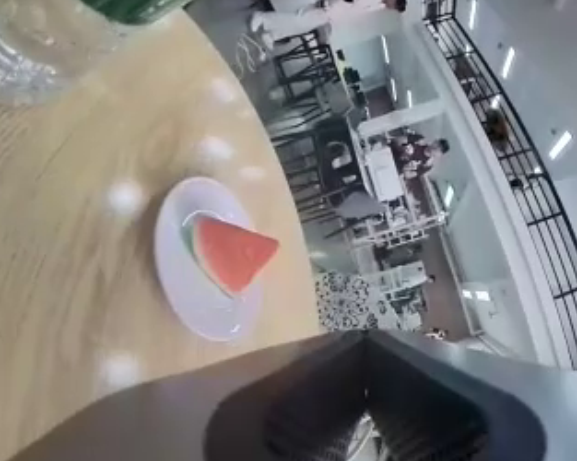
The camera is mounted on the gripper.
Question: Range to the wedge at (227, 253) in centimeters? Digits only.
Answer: 25.0

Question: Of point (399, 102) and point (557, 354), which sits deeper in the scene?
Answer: point (399, 102)

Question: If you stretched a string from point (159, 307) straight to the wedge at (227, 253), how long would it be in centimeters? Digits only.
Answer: 7.1

